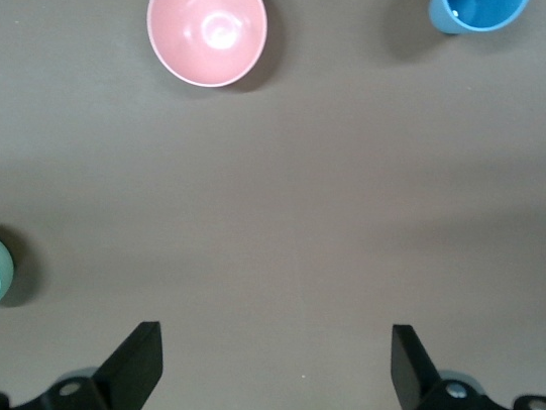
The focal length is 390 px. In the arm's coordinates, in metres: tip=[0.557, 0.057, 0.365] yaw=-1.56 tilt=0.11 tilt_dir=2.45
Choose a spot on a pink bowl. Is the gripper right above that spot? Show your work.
Pink bowl: pixel (206, 12)
Spot straight below the gripper: (315, 179)
Error right in the image ~ -0.130 m
Error up in the image ~ 0.210 m
Image right, in the arm's axes = (cos(yaw), sin(yaw)) = (cos(-1.56), sin(-1.56)) = (0.011, -1.000)
Image up, in the arm's axes = (-sin(yaw), cos(yaw)) = (1.000, 0.011)
Move = error right * image right + error up * image up = -0.130 * (0.011, -1.000) + 0.210 * (1.000, 0.011) = (0.209, 0.132) m
Target = tip + move = (0.557, 0.057) + (0.209, 0.132) = (0.766, 0.189) m
Distance to move = sqrt(0.209**2 + 0.132**2) = 0.247 m
Lined up (within 0.02 m)? 0.247 >= 0.02, so no
